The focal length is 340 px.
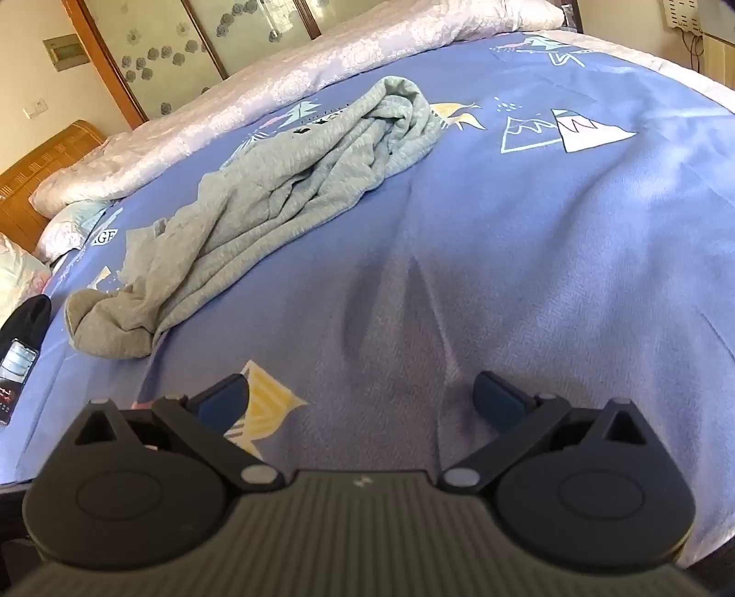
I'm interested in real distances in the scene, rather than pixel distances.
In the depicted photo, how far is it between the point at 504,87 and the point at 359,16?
110.7cm

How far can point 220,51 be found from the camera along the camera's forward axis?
5.246 feet

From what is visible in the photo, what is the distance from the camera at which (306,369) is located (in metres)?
0.157

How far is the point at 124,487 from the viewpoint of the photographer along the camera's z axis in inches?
1.73

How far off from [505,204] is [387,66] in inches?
25.54

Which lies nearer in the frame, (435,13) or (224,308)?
(224,308)

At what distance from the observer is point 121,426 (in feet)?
0.207

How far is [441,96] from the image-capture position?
0.379 meters

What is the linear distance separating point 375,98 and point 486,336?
0.812ft

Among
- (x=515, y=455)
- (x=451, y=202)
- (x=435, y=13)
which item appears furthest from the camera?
(x=435, y=13)

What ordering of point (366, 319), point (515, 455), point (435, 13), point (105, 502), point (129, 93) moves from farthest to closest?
point (129, 93) → point (435, 13) → point (366, 319) → point (515, 455) → point (105, 502)

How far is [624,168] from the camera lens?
16.9 cm

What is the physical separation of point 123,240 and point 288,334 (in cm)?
47.8

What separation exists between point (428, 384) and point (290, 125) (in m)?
0.539

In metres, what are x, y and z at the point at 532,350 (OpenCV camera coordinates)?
(0.066, 0.021, 0.118)

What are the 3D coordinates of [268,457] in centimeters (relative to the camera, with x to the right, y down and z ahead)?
(-4.0, 7.0, 13.4)

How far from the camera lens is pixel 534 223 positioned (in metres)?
0.169

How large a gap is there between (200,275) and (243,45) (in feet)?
6.938

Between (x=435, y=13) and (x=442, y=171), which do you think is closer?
(x=442, y=171)

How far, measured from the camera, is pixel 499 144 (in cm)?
24.0

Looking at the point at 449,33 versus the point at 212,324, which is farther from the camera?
the point at 449,33

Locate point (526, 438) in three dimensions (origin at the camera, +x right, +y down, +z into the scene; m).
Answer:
(0.037, 0.032, 0.066)

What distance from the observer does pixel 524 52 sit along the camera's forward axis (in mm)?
446
